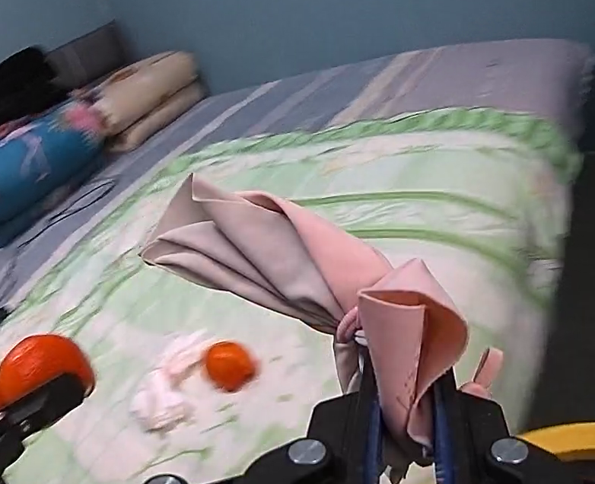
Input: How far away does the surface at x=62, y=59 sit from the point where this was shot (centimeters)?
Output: 217 cm
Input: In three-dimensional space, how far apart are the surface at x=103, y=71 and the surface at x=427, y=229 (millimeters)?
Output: 2427 mm
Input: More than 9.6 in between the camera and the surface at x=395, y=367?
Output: No
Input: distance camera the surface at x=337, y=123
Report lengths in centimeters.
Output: 118 cm
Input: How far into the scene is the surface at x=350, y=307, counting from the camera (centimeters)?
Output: 13 cm
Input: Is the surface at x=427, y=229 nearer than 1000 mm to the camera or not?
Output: Yes
